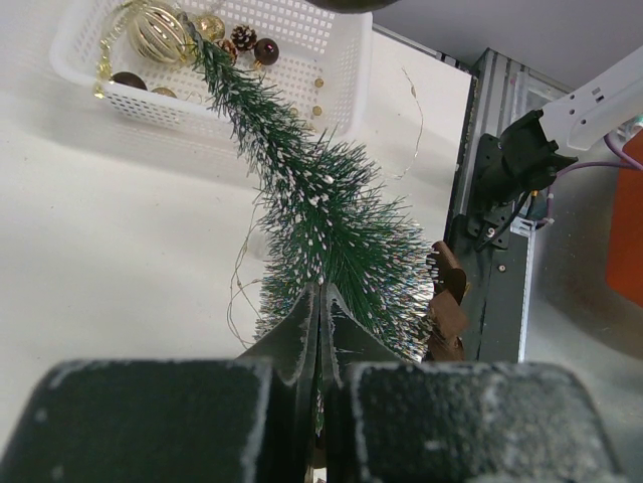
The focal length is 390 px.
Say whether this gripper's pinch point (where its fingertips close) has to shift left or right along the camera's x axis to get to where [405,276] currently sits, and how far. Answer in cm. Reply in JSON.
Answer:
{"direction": "right", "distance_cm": 3.5}

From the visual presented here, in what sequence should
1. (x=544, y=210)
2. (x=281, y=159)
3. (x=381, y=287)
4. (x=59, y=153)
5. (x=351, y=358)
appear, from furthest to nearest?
(x=544, y=210), (x=59, y=153), (x=381, y=287), (x=281, y=159), (x=351, y=358)

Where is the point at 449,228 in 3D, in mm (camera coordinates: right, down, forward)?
(187, -23, 589)

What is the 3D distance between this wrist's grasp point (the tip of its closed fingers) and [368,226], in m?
0.03

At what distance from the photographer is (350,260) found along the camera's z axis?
0.514ft

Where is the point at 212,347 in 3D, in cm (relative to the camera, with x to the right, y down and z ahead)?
(-12.9, 11.8, 44.9)

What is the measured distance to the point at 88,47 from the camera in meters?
0.47

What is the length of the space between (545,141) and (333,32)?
0.34 meters

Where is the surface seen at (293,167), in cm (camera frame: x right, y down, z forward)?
(-1.1, -2.8, 14.1)

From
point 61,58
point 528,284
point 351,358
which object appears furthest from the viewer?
point 528,284

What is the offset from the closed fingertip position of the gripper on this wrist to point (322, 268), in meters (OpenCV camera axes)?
(0.001, -0.008, 0.008)

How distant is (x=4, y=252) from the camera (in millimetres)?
434

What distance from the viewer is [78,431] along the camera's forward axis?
3.1cm

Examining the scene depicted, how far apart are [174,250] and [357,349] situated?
1.436 ft

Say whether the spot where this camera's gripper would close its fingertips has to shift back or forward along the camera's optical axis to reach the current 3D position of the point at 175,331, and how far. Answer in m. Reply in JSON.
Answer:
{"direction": "forward", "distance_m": 0.297}

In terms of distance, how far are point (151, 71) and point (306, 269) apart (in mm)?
525

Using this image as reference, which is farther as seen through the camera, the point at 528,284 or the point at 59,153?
the point at 528,284

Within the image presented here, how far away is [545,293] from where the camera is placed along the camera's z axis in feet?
1.90

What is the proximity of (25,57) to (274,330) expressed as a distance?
63.5cm

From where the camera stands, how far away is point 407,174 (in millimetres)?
600

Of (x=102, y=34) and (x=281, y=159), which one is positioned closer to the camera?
(x=281, y=159)

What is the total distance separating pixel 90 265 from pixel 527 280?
585mm

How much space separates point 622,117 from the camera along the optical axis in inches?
16.55

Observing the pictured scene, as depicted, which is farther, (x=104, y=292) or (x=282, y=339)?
(x=104, y=292)

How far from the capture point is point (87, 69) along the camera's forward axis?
469mm

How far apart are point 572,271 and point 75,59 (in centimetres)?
73.6

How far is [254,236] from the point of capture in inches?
19.99
